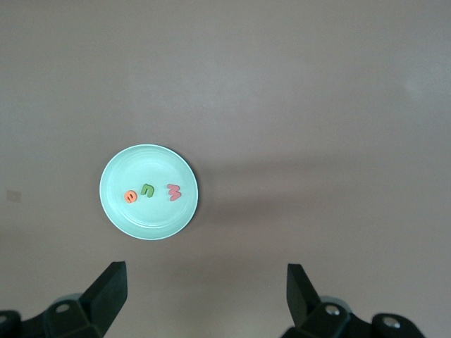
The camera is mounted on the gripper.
(1) Which way, and how far, should the hand shift sideways to be centered on the blue plate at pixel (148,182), in cm?
Solution: About 14.8 cm left.
(2) Along the approach vector, what's the offset from the TCP to the blue plate, in cm?
Solution: 40.2 cm along the approach axis.
